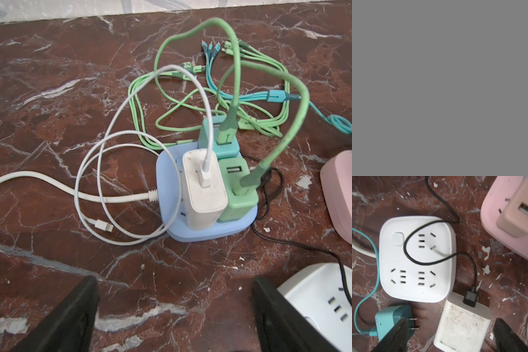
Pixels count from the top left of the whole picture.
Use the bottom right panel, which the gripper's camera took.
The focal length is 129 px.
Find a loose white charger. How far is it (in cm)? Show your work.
Pixel: (463, 329)
Opposite edges: (439, 320), (485, 336)
Size in pixels = sqrt((485 - 439)^2 + (336 - 320)^2) = 49 px
Real size: about 5.3 cm
Distance = focal length * real size / size in pixels = 129 * 5.3 / 49 = 14.0 cm
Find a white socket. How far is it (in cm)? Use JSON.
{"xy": [417, 258], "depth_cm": 15.5}
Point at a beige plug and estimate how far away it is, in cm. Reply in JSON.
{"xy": [526, 203], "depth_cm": 8.4}
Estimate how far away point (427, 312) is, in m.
0.189
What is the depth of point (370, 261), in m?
0.209
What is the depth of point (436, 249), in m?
0.149
